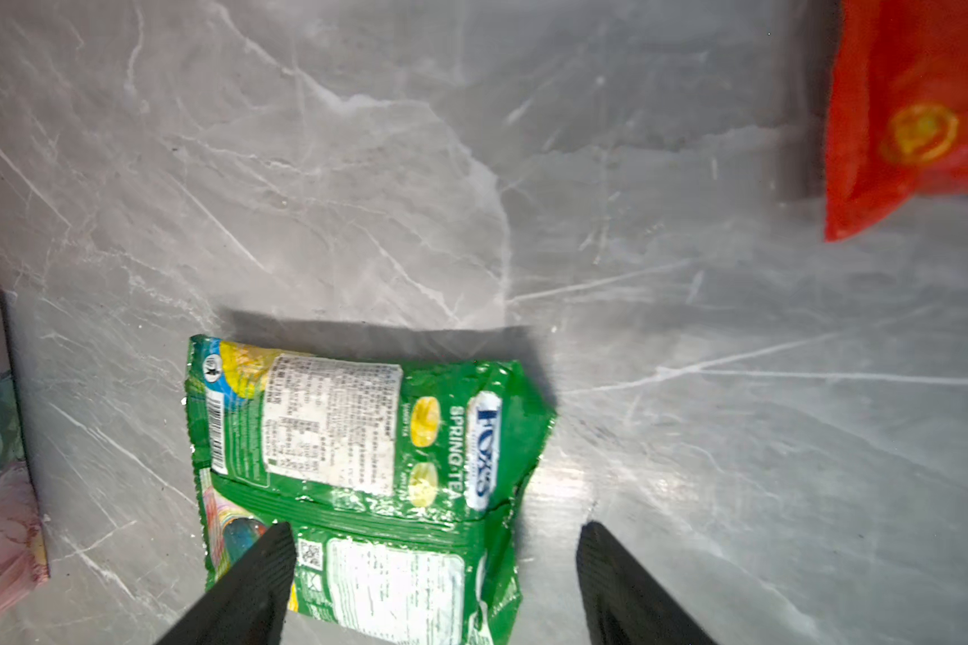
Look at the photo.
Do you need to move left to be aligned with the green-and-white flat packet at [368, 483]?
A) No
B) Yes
B) Yes
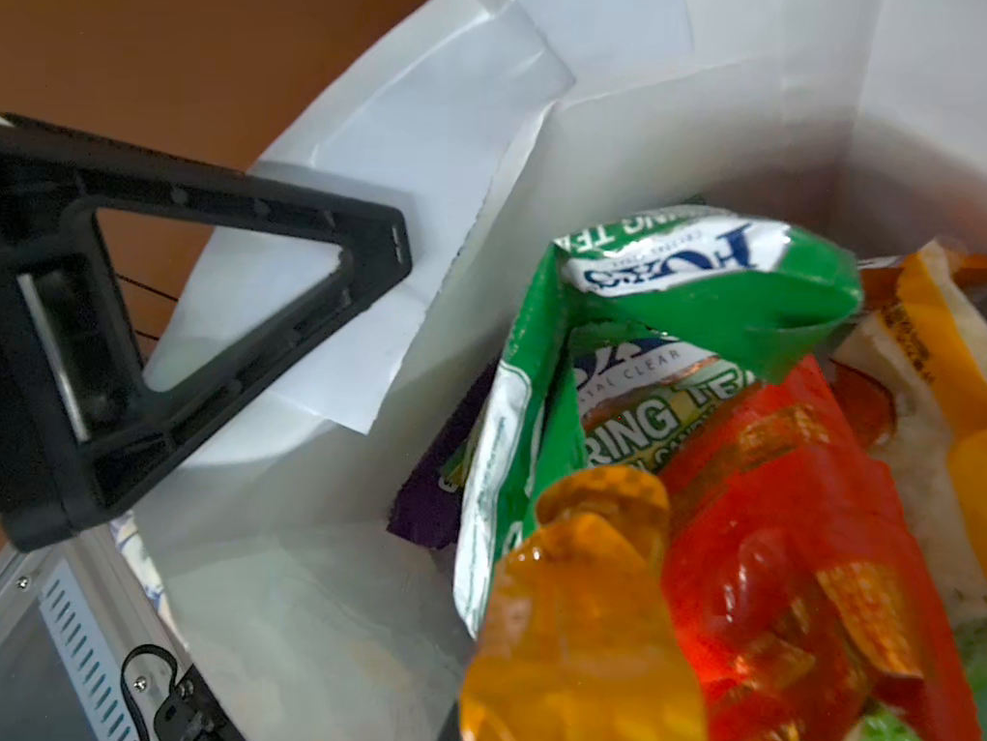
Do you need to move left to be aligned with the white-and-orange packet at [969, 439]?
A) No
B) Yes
A) No
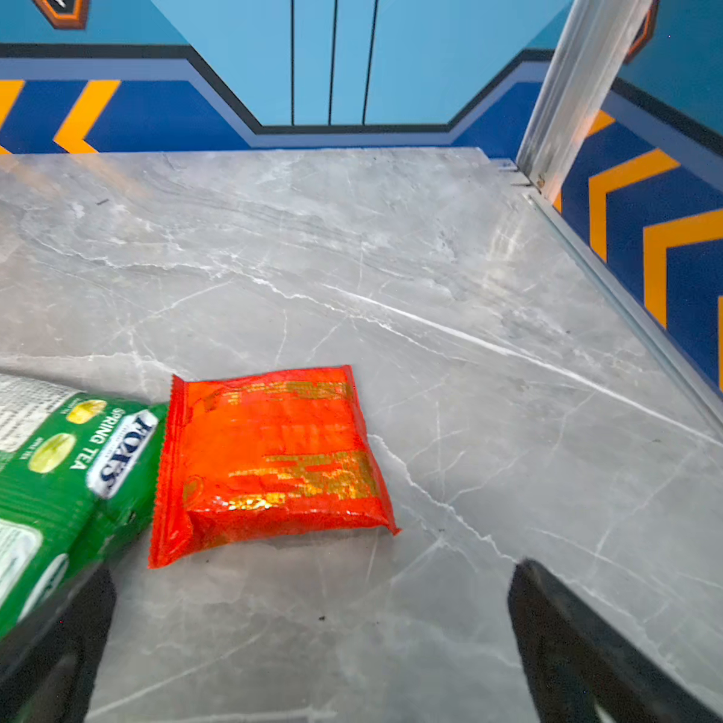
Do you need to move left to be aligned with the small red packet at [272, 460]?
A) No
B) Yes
B) Yes
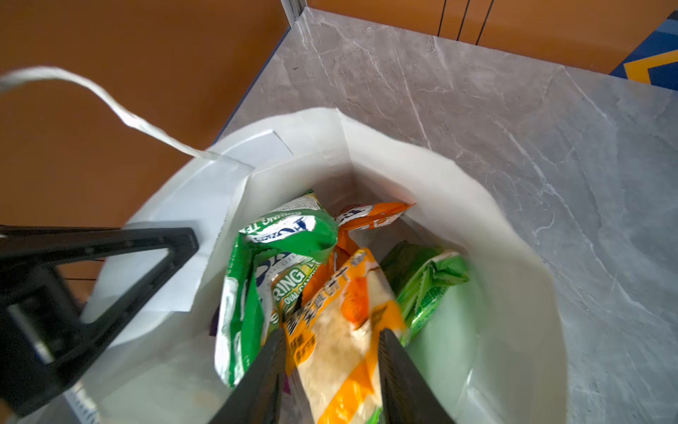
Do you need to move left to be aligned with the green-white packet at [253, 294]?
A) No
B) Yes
B) Yes
